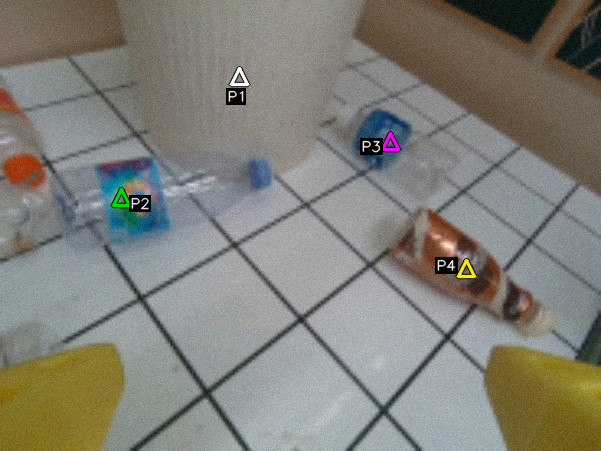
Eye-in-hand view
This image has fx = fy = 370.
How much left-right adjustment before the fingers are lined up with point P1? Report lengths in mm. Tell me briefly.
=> 54 millimetres left, more or less.
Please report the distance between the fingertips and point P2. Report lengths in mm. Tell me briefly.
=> That's about 262 millimetres.
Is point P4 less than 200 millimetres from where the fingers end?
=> No.
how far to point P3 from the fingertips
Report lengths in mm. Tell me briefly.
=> I'd put it at 393 millimetres.
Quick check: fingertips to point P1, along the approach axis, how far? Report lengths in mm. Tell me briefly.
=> About 275 millimetres, forward only.
